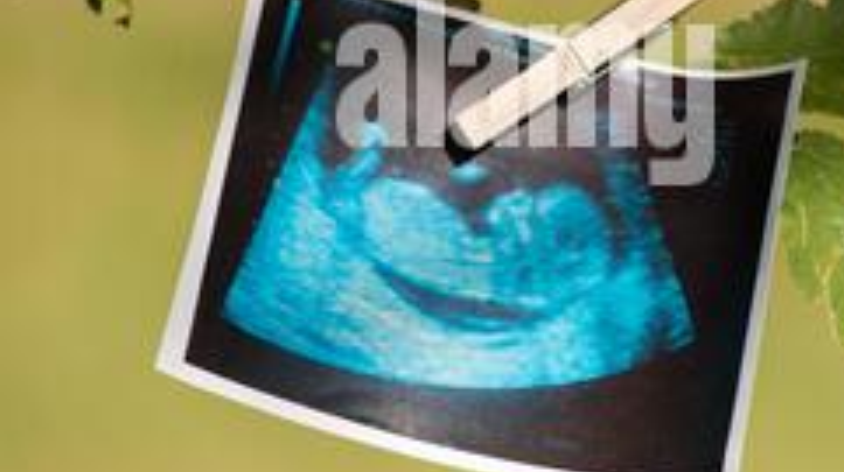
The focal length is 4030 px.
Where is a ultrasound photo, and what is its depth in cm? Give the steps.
Location: (481, 246)
Edge pixels: (215, 169), (754, 330)
Size in pixels = sqrt((754 - 215)^2 + (330 - 169)^2) = 563 px
Actual size: about 12.3 cm
Distance from the camera = focal length * actual size / size in pixels = 4030 * 12.3 / 563 = 88.0 cm
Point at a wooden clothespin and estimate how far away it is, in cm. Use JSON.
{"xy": [593, 47], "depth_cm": 87.1}
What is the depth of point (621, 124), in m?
0.876
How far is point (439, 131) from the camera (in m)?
0.876
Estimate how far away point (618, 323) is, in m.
0.882
